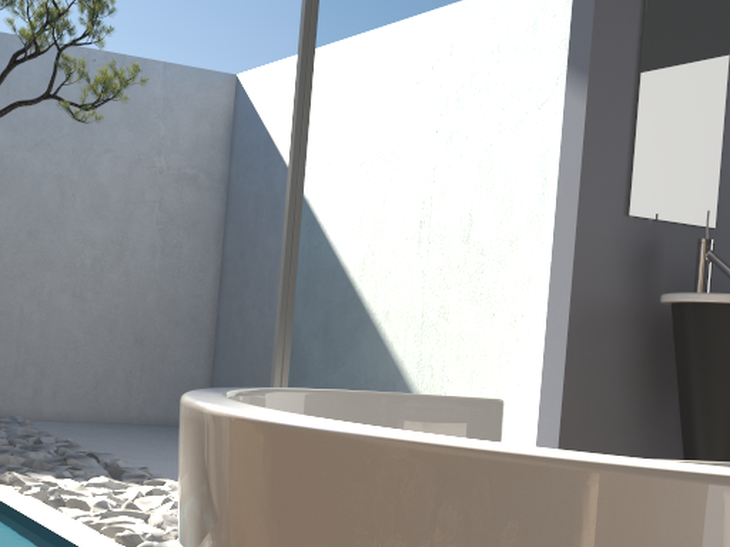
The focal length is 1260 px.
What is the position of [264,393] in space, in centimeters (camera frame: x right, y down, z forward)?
(-11, 13, 138)

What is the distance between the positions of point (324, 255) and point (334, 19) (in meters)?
0.65

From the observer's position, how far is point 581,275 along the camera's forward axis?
3.79 metres

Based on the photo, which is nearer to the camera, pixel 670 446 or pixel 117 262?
pixel 670 446

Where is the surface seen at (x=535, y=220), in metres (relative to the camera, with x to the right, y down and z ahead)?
(0.50, -0.16, 3.85)

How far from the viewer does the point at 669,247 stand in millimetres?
3975

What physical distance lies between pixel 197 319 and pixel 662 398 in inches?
239

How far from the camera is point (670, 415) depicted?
3981mm

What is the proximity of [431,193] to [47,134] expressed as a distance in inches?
235

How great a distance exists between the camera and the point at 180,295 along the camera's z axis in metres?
9.56

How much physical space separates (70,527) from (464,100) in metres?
2.14

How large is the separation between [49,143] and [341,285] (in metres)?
6.04

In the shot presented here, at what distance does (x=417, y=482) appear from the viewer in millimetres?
863

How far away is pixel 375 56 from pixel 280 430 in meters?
2.71

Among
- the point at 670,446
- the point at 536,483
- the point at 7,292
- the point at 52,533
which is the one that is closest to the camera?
the point at 536,483

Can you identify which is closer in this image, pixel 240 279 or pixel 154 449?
pixel 154 449

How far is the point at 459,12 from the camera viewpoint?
12.2 ft

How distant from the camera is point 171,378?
9526 mm

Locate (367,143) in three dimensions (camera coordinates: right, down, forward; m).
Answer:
(0.00, -0.36, 3.54)

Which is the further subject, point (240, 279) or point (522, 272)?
point (240, 279)

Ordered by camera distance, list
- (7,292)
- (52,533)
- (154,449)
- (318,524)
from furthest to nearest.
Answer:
(7,292) > (154,449) > (52,533) > (318,524)

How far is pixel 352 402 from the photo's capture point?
1.53 metres

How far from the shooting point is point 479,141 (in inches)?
147
